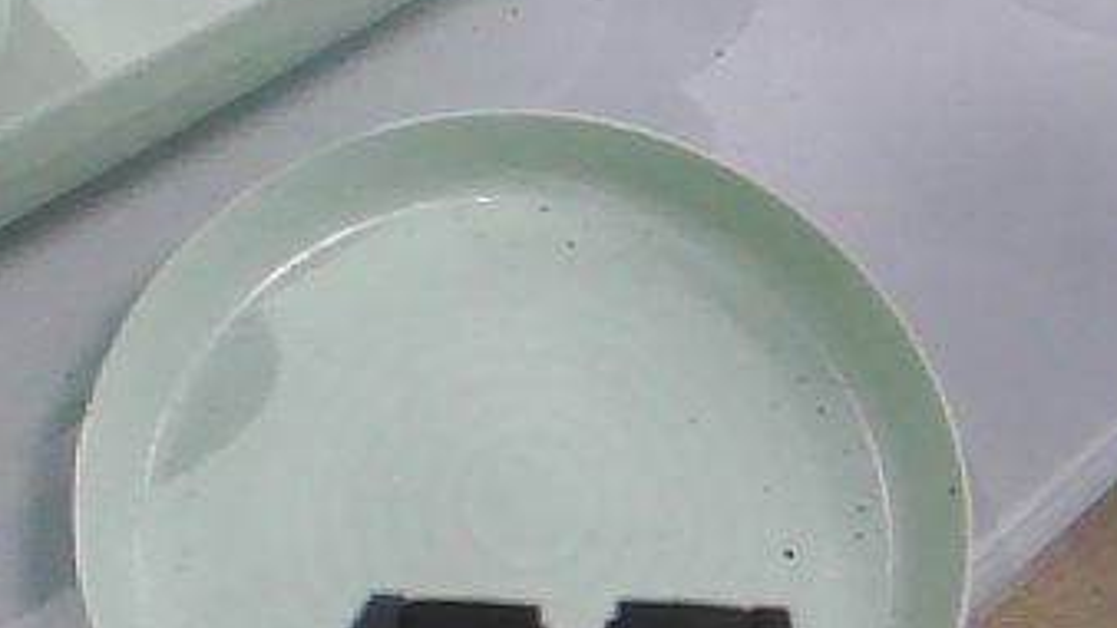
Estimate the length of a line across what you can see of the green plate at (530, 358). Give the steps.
Actual size ≈ 18.5 cm
Edge pixels: (80, 453), (955, 445)
Size in the image = √((955 − 80)² + (453 − 445)²) = 875 px
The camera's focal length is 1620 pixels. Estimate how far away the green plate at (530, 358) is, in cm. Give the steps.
Distance = focal length × actual size / size in the image = 1620 × 18.5 / 875 = 34.3 cm
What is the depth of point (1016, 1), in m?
0.45
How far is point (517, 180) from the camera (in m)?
0.39
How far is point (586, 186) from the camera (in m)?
0.39
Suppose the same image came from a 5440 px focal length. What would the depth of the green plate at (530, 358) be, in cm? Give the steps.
Distance = focal length × actual size / size in the image = 5440 × 18.5 / 875 = 115.0 cm
